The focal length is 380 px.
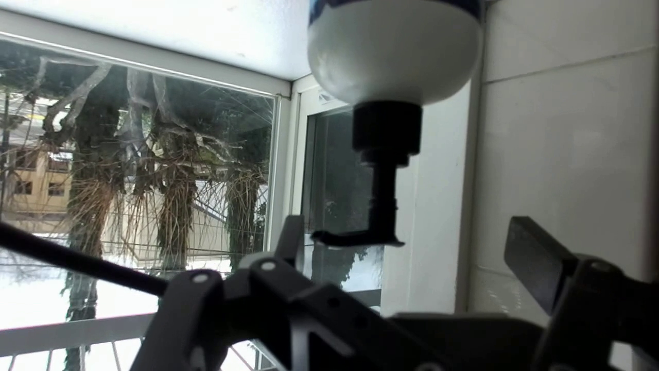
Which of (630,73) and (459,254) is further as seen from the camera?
(459,254)

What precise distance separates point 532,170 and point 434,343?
0.23 meters

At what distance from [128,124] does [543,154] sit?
1.548 ft

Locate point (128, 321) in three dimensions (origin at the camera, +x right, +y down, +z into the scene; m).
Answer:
(-0.208, 0.138, 0.387)

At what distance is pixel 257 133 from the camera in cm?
58.1

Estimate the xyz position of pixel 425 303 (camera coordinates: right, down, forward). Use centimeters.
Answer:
(8.1, 10.1, 32.8)

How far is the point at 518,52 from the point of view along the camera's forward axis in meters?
0.29

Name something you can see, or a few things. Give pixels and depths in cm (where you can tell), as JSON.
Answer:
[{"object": "window", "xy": [280, 139]}, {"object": "nozzle", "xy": [350, 238], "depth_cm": 12.7}]

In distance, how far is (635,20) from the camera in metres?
0.23

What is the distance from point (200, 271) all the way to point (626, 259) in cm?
23.9

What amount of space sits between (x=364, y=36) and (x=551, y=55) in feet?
0.70

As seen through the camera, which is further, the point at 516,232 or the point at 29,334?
the point at 29,334

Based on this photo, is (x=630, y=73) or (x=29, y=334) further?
(x=29, y=334)

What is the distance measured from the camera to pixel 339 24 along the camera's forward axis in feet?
0.39

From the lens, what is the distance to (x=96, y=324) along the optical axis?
14.57 inches

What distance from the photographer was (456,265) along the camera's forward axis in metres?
0.30

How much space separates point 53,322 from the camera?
0.36m

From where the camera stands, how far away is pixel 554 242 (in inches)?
5.16
